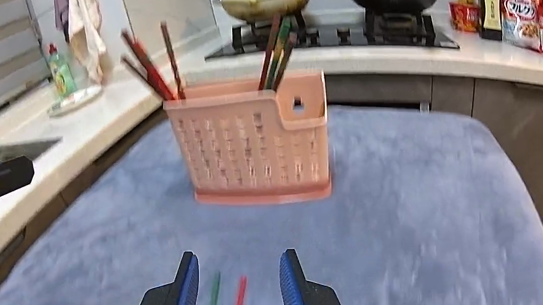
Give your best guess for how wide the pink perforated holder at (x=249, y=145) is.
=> 17.8 cm
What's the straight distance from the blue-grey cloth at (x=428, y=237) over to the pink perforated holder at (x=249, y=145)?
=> 22.8 cm
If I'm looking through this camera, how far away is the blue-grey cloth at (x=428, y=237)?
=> 29.7 cm
